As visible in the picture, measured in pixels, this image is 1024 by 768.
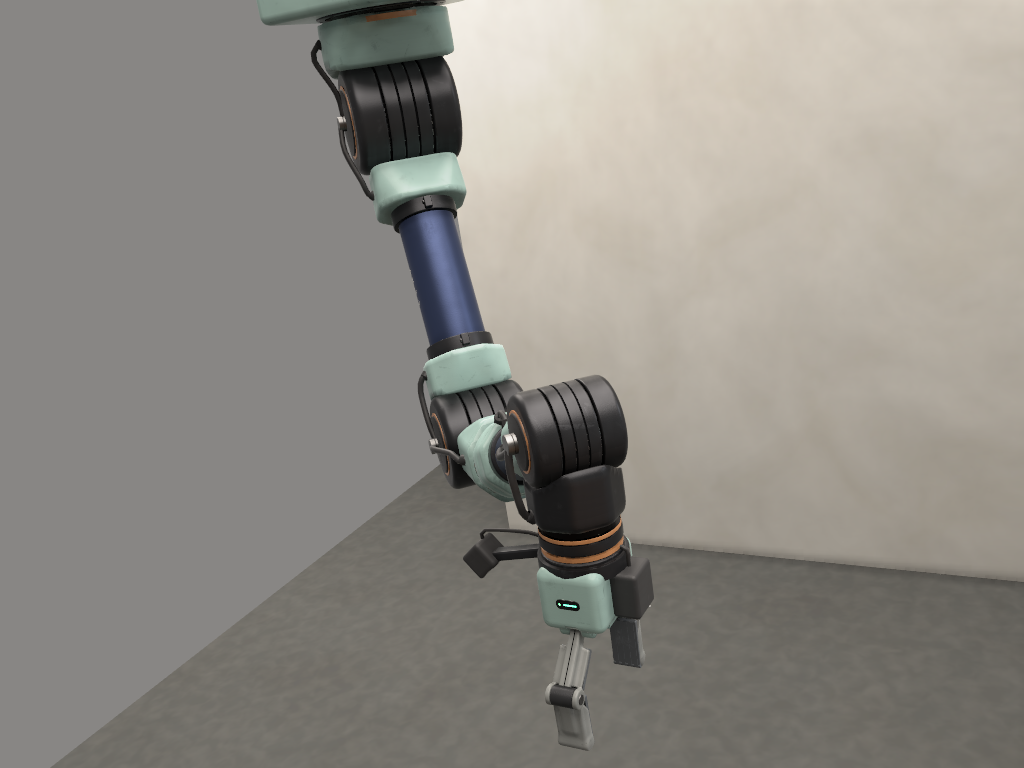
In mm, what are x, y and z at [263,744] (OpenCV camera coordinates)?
(-628, 911, 2456)

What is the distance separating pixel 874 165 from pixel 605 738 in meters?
1.56

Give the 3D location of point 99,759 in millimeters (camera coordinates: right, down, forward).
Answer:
(-1061, 966, 2500)

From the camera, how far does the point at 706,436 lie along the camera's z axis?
291.8 cm

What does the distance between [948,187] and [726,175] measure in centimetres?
55.4

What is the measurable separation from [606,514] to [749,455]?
2.28 m

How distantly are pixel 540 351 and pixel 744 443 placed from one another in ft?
2.27

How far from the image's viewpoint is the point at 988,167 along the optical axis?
7.653 ft

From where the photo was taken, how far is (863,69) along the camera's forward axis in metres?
2.39

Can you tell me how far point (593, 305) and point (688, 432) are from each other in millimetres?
480

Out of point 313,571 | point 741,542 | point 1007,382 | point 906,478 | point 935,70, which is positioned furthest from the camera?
point 313,571

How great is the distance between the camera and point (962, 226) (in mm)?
2402

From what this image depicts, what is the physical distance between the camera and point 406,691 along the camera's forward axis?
2.58 m

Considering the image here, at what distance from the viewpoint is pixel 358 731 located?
244.8cm

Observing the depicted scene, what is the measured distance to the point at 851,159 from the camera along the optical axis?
8.097 ft

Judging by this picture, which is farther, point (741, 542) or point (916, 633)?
point (741, 542)

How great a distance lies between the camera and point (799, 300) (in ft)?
8.70

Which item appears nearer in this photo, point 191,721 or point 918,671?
point 918,671

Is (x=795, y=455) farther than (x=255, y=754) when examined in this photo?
Yes

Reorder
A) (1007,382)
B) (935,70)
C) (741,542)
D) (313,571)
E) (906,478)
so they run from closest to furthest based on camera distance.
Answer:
(935,70) → (1007,382) → (906,478) → (741,542) → (313,571)

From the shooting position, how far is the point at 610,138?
2.74 metres

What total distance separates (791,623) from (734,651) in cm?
19.7

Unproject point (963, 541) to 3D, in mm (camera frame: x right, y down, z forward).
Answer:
(1239, 432, 2667)
